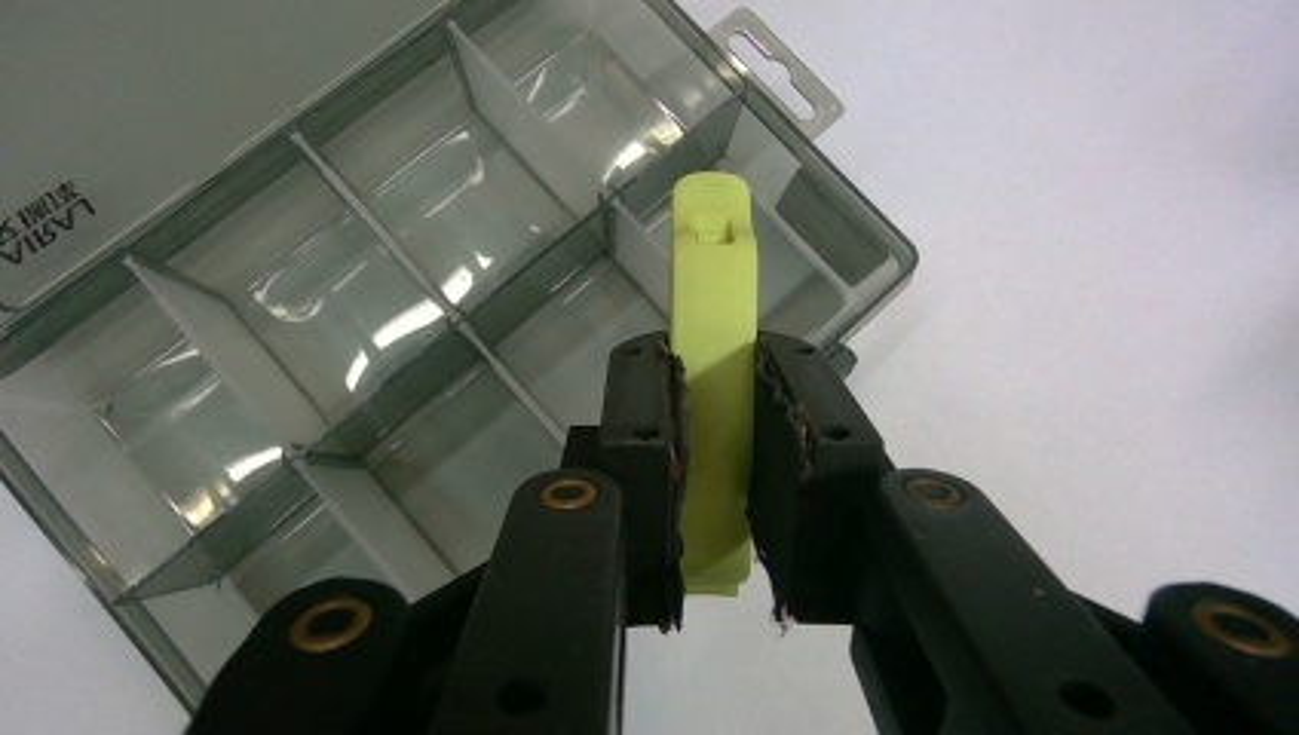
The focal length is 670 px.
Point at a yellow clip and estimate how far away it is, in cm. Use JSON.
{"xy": [715, 246], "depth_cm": 8.7}
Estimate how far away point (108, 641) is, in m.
0.18
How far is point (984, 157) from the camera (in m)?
0.22
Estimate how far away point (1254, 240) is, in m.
0.22
